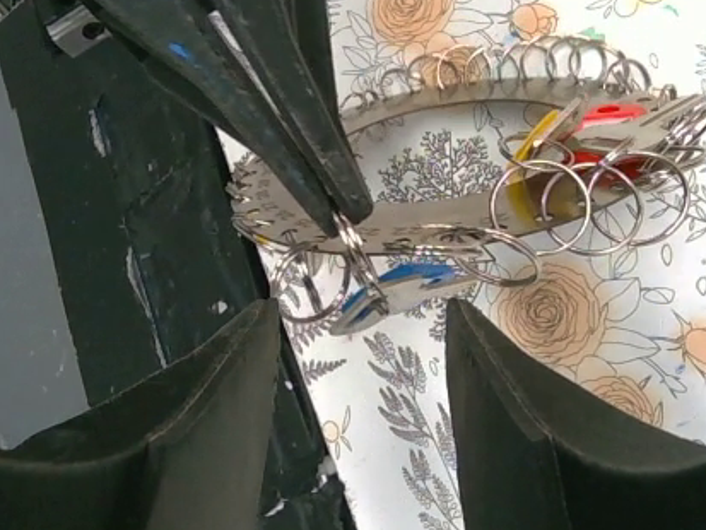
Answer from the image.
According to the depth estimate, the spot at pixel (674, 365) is 23.0cm from the camera.
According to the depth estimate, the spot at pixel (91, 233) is 36.7cm from the camera.
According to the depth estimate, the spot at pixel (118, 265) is 35.5cm from the camera.
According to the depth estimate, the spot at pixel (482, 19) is 27.3cm from the camera.
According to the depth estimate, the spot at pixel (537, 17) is 26.2cm from the camera.
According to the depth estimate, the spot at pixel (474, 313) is 13.2cm from the camera.
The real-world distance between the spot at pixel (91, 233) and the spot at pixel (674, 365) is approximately 29.2cm.
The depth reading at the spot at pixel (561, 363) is 24.7cm.
